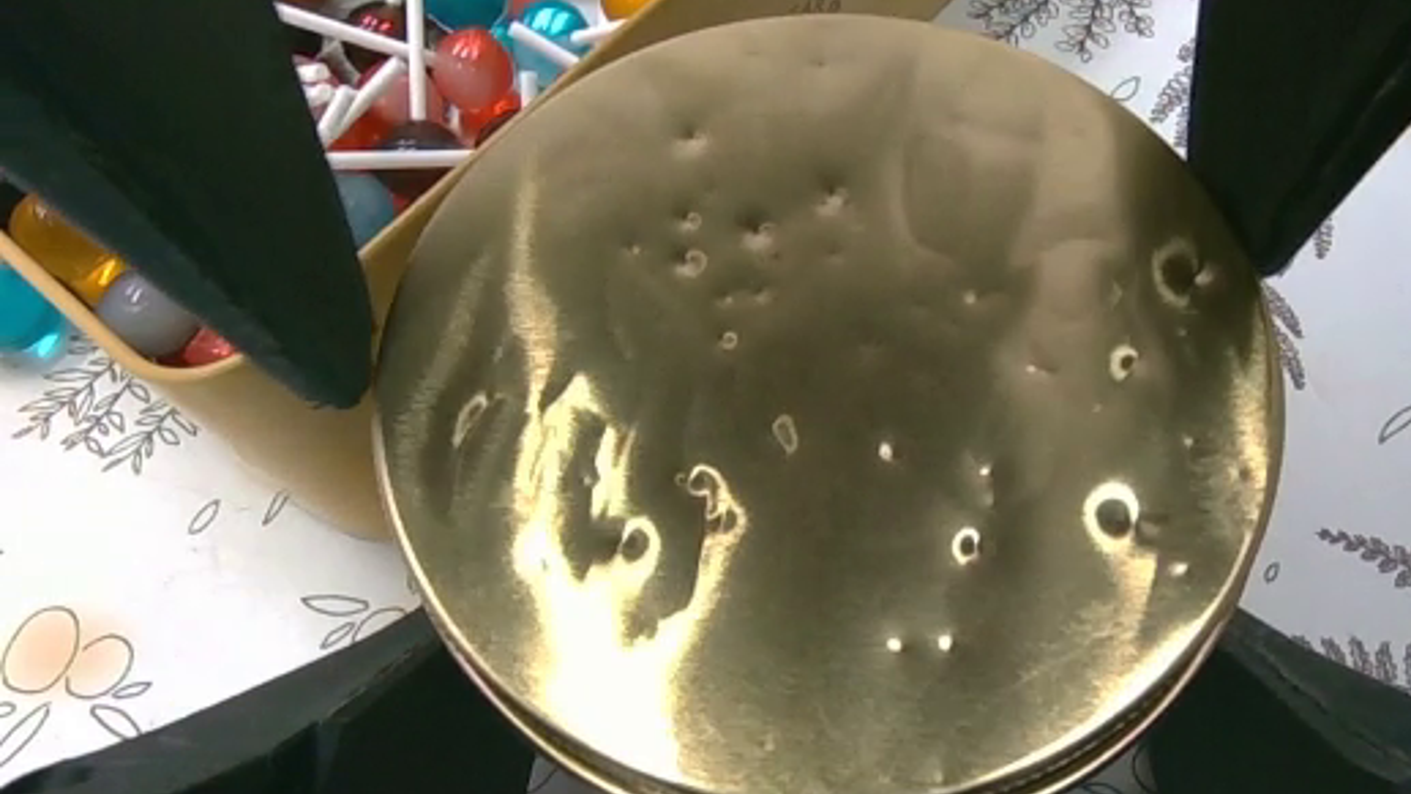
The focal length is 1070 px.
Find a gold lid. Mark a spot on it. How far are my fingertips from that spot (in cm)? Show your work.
Where the fingertips would meet: pixel (842, 584), depth ≈ 14.9 cm
Gold lid: pixel (828, 388), depth ≈ 9.5 cm
Forward = object depth - fingertip depth = 9.5 - 14.9 = -5.4 cm
Right of the fingertips ≈ -0.1 cm
Down from the fingertips ≈ -2.4 cm
Straight-line distance = √(forward² + right² + down²) = √((-5.4)² + (-0.1)² + (-2.4)²) = 5.9 cm
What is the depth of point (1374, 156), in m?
0.091
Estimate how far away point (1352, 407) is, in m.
0.165
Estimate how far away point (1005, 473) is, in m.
0.091
